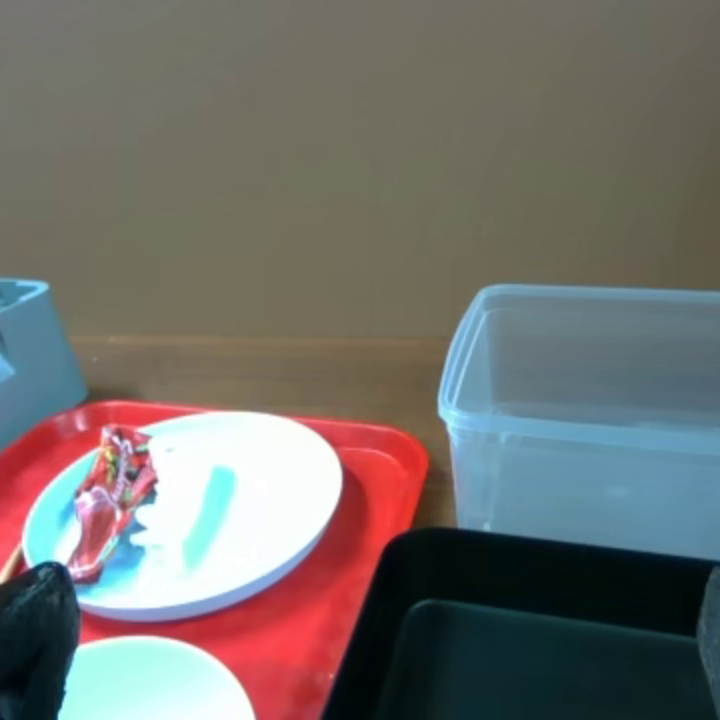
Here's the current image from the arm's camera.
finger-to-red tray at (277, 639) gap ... 24.9 centimetres.
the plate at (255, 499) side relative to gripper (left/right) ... Left.
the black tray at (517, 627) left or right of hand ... Right.
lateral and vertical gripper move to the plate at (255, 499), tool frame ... 8.5 centimetres left / 17.8 centimetres down.
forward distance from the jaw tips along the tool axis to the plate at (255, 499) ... 26.0 centimetres.
